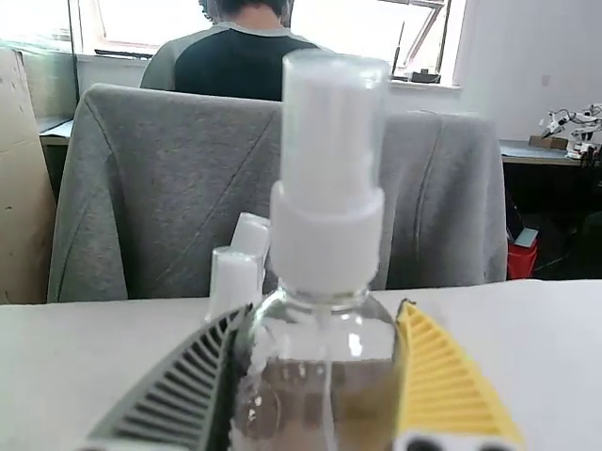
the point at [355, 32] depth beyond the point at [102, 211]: 1.81 metres
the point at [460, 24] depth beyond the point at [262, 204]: 1.79 metres
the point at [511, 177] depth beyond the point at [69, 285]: 1.53 metres
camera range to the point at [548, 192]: 2.00 metres
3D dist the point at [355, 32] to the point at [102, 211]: 2.14 metres
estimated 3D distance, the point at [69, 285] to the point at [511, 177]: 1.99 metres
